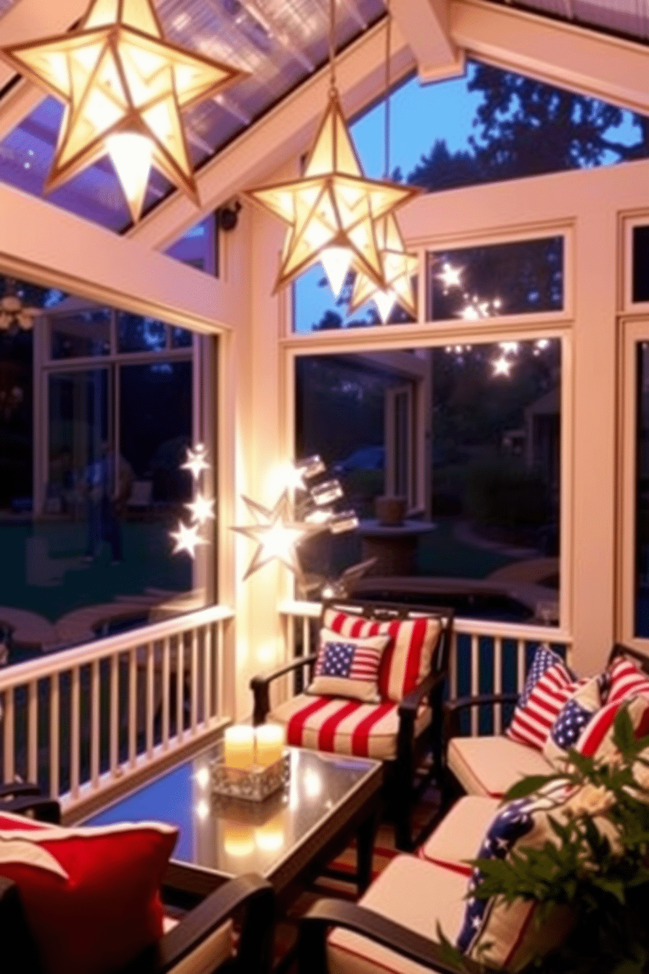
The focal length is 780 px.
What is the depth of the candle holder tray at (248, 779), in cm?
281.4
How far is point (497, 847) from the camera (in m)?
1.616
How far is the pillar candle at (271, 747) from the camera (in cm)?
288.1
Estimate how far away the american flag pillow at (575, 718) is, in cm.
304.3
